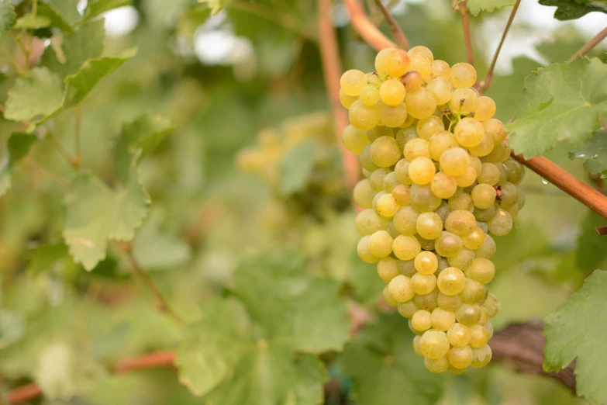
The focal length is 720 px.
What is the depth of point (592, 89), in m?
0.343
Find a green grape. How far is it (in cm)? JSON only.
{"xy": [392, 62], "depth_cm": 34.1}
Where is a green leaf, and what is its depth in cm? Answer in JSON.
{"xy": [243, 362], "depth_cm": 49.9}
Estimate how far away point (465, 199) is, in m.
0.350
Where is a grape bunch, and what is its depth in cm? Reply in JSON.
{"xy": [432, 198], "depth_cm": 34.4}
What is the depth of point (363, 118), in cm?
35.3
